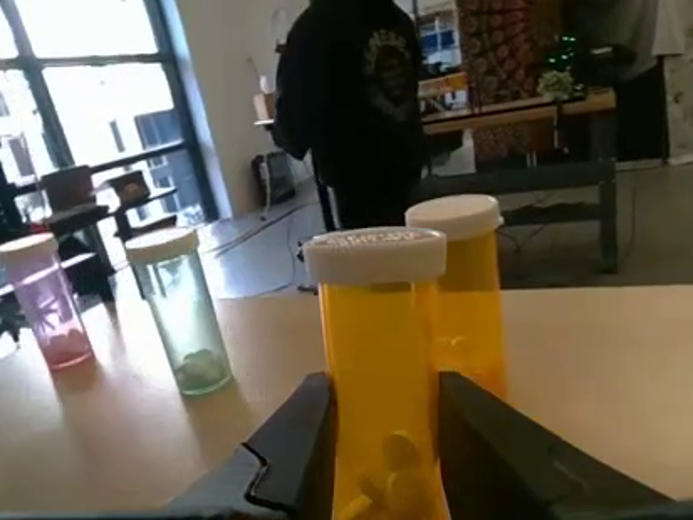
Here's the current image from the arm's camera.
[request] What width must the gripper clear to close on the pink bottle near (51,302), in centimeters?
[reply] 2.3 cm
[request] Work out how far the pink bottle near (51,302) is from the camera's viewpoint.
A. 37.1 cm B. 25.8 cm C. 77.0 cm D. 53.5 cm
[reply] B
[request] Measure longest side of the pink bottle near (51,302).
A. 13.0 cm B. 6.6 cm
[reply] B
